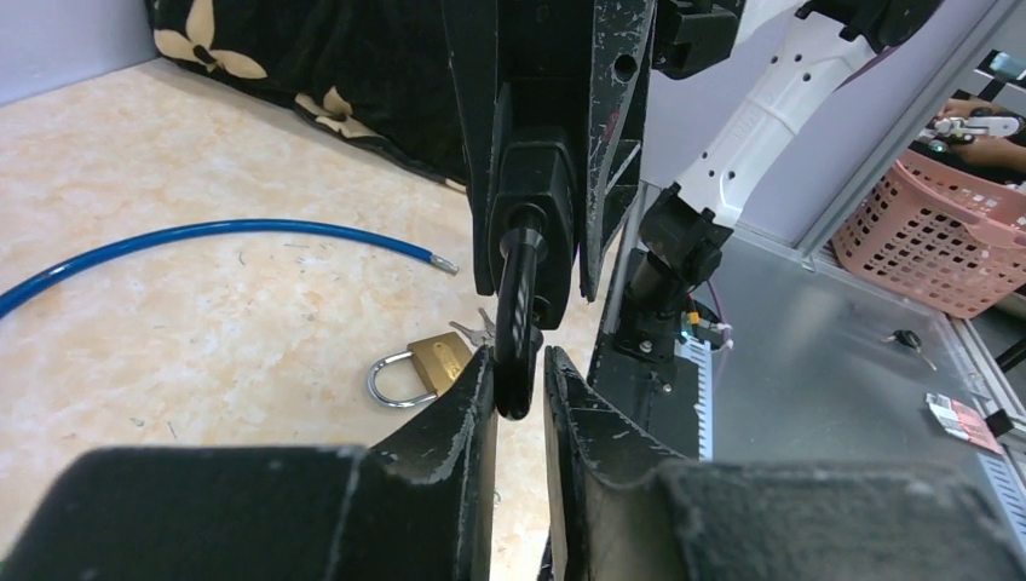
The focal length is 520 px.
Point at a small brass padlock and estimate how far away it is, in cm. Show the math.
Pixel: (439, 354)
Opposite edges: (373, 397), (466, 347)
Apparent span = √((466 − 373)² + (397 − 347)²) = 106 px
True span ≈ 9.5 cm
Distance = focal length × true span / apparent span = 520 × 9.5 / 106 = 46.6 cm
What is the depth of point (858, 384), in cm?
64.3
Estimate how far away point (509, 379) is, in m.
0.130
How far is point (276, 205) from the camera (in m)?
0.583
